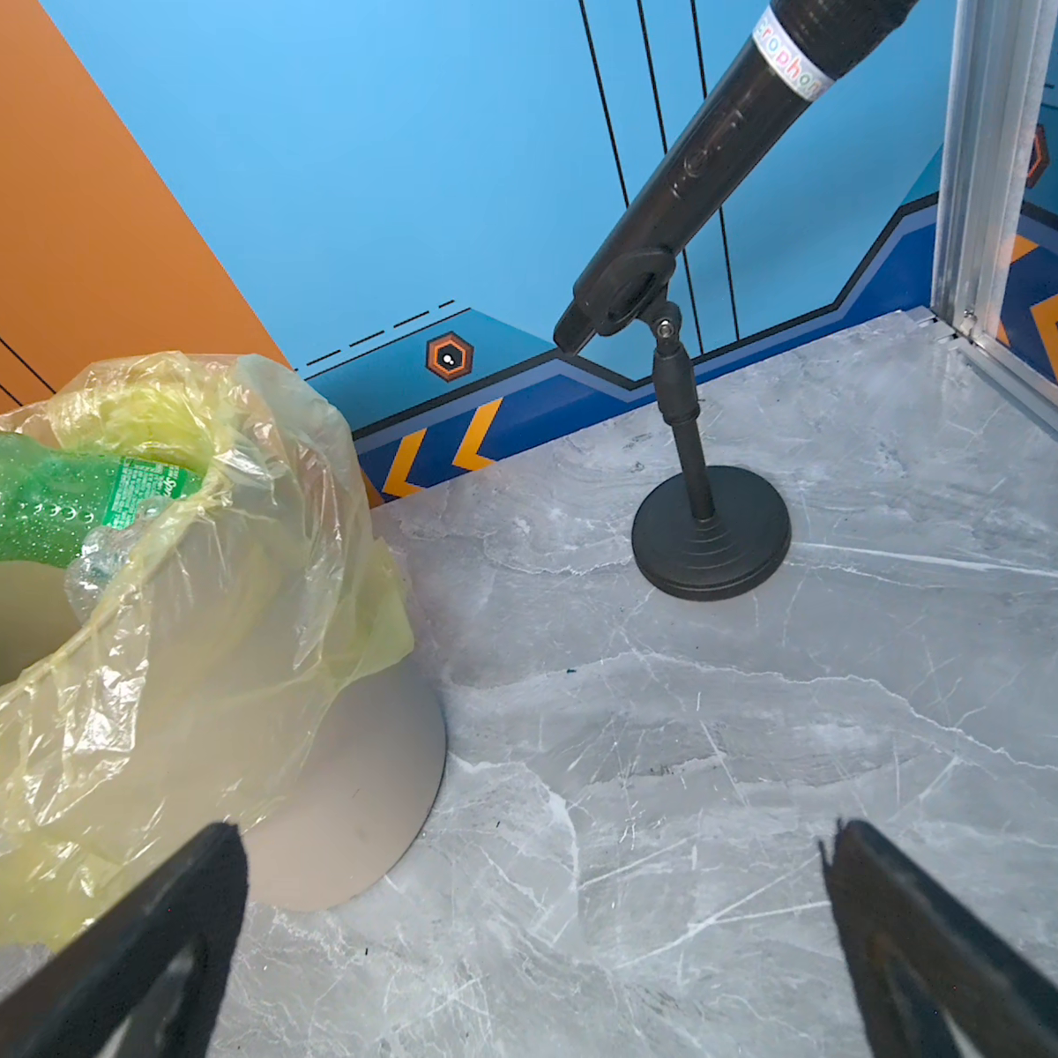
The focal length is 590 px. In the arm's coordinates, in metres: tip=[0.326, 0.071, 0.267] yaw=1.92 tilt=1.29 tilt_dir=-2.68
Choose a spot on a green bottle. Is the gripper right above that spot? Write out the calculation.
Green bottle: pixel (17, 501)
Where the gripper would land: (738, 1055)
Error right in the picture ≈ -0.261 m
Error up in the picture ≈ 0.177 m
Picture right, in the arm's axes = (cos(yaw), sin(yaw)) = (cos(1.92), sin(1.92)) = (-0.342, 0.940)
Picture up, in the arm's axes = (-sin(yaw), cos(yaw)) = (-0.940, -0.342)
Move = error right × picture right + error up × picture up = -0.261 × (-0.342, 0.940) + 0.177 × (-0.940, -0.342) = (-0.077, -0.306) m
Target = tip + move = (0.326, 0.071) + (-0.077, -0.306) = (0.249, -0.235) m
Length of the move = √((-0.077)² + (-0.306)²) = 0.316 m
Lined up (within 0.02 m)? 0.316 ≥ 0.02, so no
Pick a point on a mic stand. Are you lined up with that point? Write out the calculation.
Mic stand: pixel (710, 531)
Where the gripper would land: (738, 1055)
Error right in the picture ≈ 0.049 m (measured parallel to the ground, though from here the point appears left of the landing spot)
Error up in the picture ≈ 0.265 m
Picture right, in the arm's axes = (cos(yaw), sin(yaw)) = (cos(1.92), sin(1.92)) = (-0.342, 0.940)
Picture up, in the arm's axes = (-sin(yaw), cos(yaw)) = (-0.940, -0.342)
Move = error right × picture right + error up × picture up = 0.049 × (-0.342, 0.940) + 0.265 × (-0.940, -0.342) = (-0.266, -0.045) m
Target = tip + move = (0.326, 0.071) + (-0.266, -0.045) = (0.060, 0.026) m
Length of the move = √((-0.266)² + (-0.045)²) = 0.270 m
Lined up (within 0.02 m)? 0.270 ≥ 0.02, so no
